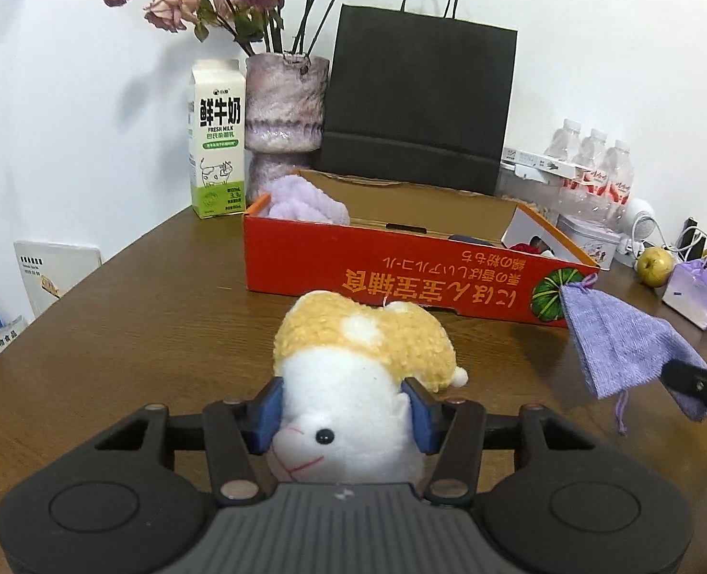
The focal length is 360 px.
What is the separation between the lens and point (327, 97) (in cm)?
44.3

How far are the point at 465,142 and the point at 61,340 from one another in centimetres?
51.2

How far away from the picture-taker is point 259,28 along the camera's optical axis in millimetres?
392

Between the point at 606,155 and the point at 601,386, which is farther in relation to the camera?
the point at 606,155

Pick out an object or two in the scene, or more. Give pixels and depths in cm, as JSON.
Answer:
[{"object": "plush sheep", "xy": [348, 404], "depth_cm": 12.5}]

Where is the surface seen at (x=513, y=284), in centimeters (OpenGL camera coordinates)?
(13.8, 0.3, -28.8)

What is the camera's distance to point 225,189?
471 millimetres

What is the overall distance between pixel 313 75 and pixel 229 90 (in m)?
0.116

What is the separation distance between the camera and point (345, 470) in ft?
0.370

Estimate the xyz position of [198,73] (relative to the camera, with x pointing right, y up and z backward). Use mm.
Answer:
(-208, 293, -390)

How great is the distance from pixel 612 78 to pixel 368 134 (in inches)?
19.36

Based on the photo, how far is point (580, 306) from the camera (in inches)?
8.55

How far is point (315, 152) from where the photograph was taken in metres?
0.494

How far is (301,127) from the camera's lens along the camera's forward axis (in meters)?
0.458

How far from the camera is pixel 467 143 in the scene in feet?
1.465

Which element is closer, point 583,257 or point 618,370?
point 618,370

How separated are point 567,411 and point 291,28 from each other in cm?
64.0

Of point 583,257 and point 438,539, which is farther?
point 583,257
